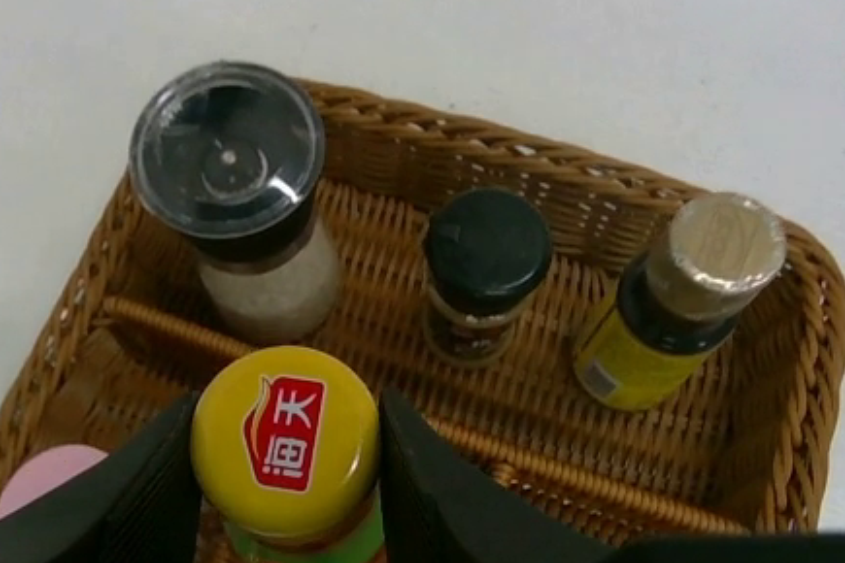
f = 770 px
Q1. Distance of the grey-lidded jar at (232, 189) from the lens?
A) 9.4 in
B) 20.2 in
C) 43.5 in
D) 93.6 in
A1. A

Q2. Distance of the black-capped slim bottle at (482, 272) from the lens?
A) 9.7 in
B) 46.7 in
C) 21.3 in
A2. A

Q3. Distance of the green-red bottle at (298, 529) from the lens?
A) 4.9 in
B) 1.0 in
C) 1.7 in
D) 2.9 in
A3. A

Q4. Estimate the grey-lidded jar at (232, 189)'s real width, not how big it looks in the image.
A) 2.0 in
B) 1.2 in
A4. A

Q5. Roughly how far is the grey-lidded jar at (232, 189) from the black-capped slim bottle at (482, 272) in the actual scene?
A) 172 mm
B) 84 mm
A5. B

